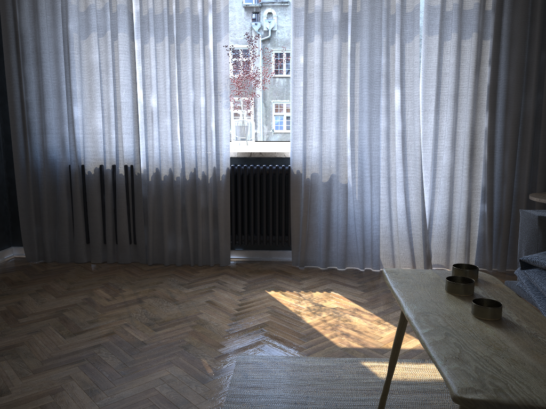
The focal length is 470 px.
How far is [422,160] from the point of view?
130 inches

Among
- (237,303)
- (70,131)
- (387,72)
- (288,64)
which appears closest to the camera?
(237,303)

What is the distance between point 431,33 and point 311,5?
32.6 inches

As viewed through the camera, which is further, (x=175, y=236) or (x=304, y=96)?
(x=175, y=236)

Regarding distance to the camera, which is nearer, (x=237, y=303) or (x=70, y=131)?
(x=237, y=303)

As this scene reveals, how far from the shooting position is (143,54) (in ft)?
10.7

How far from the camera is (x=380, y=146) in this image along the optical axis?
3.28 meters

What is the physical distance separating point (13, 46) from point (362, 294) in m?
2.95

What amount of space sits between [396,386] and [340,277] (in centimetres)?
142

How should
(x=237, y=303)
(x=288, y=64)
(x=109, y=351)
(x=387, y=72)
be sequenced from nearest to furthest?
(x=109, y=351)
(x=237, y=303)
(x=387, y=72)
(x=288, y=64)

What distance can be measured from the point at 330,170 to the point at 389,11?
111 centimetres

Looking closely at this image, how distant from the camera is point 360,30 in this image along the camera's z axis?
3.17 m

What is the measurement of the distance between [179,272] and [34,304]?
3.11 ft

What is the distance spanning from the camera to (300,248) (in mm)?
3423

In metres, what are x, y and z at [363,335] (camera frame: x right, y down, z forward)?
(0.44, 0.60, 2.28)

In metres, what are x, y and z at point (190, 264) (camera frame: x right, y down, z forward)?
(-0.62, 0.40, 3.53)

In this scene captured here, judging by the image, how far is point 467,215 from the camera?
3351mm

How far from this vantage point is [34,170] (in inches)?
139

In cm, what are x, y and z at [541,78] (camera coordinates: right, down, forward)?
(181, -90, 319)

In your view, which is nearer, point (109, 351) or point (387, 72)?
point (109, 351)

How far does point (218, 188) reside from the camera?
133 inches

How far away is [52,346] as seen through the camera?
216cm

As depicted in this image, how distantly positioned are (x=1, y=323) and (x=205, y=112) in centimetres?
179
